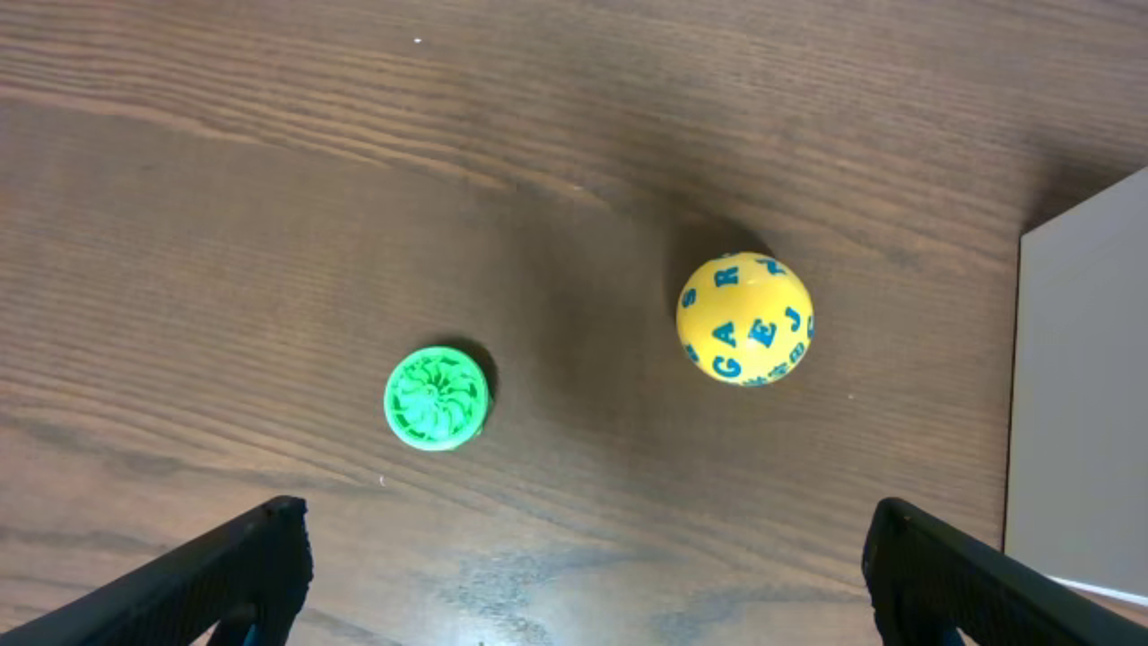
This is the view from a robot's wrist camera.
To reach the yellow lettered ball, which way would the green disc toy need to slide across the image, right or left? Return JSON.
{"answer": "right"}
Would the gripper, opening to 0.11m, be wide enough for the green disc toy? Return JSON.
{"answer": true}
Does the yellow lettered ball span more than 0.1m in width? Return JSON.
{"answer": false}
